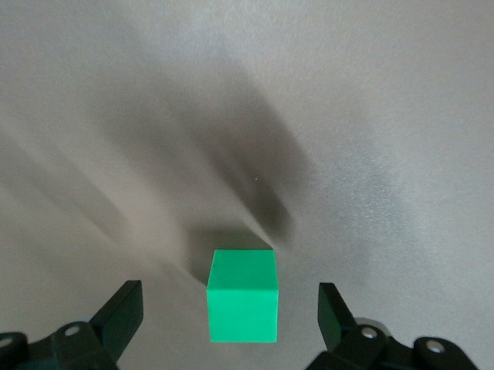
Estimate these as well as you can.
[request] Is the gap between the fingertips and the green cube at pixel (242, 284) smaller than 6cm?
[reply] Yes
